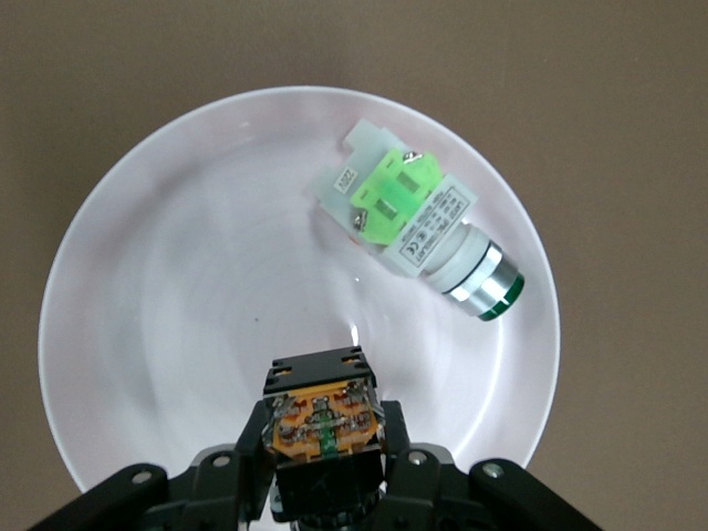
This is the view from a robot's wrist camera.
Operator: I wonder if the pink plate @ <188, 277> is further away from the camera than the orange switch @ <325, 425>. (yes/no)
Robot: yes
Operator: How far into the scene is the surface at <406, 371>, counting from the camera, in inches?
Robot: 6.8 inches
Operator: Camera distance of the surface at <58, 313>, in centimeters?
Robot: 14.5 centimeters
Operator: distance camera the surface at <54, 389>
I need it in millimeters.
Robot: 144 millimeters
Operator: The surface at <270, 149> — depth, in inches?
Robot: 6.3 inches
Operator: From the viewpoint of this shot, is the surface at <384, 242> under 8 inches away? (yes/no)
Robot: yes
